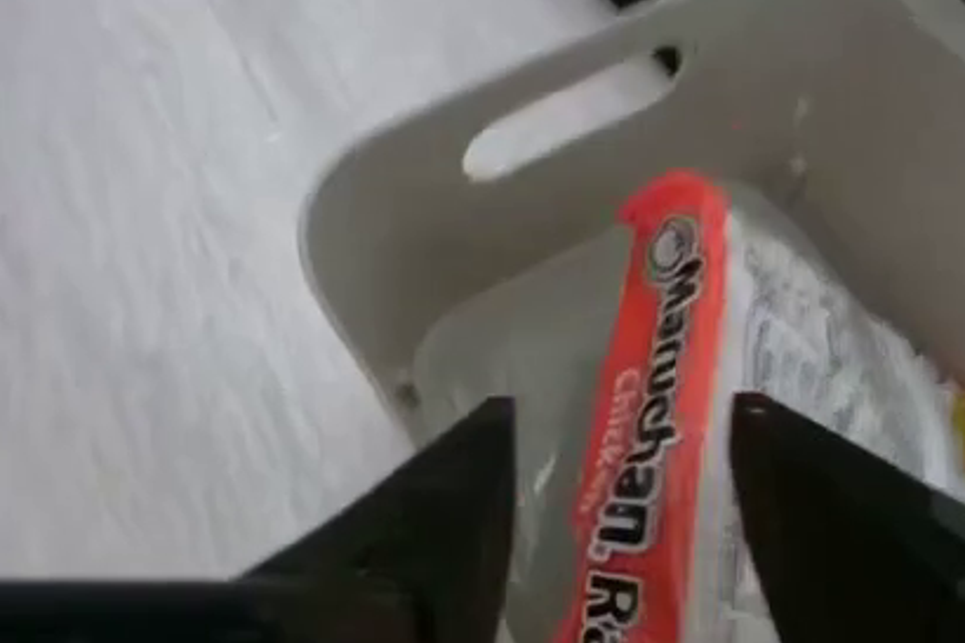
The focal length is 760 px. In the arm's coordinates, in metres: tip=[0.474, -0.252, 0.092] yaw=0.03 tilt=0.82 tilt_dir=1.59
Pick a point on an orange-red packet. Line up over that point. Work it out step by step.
Orange-red packet: pixel (650, 453)
Where the gripper would land: (609, 454)
Error right in the image ≈ 0.007 m
Error up in the image ≈ -0.001 m
Image right, in the arm's axes = (cos(yaw), sin(yaw)) = (cos(0.03), sin(0.03)) = (1.000, 0.030)
Image up, in the arm's axes = (-sin(yaw), cos(yaw)) = (-0.030, 1.000)
Move = error right × image right + error up × image up = 0.007 × (1.000, 0.030) + (-0.001) × (-0.030, 1.000) = (0.007, -0.001) m
Goal = tip + move = (0.474, -0.252) + (0.007, -0.001) = (0.481, -0.253) m
Length of the move = √(0.007² + (-0.001)²) = 0.007 m
Lined up before the move (within 0.02 m)? 0.007 < 0.02, so yes
